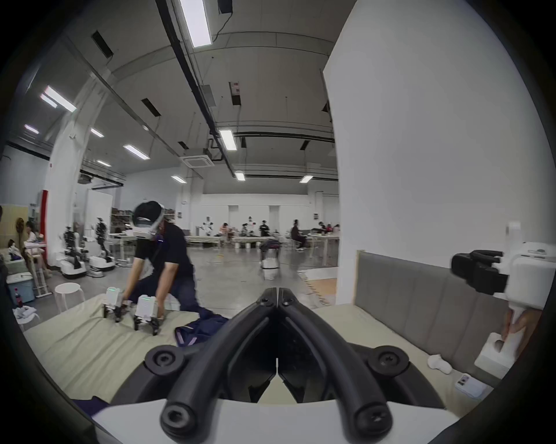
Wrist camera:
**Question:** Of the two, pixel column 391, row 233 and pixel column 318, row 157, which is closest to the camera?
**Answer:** pixel column 391, row 233

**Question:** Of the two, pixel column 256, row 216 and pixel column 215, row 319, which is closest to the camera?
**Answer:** pixel column 215, row 319

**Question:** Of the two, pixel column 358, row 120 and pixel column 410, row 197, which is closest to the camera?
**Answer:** pixel column 410, row 197

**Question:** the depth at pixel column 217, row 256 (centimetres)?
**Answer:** 529.6

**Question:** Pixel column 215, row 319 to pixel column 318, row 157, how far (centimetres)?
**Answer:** 1023.0

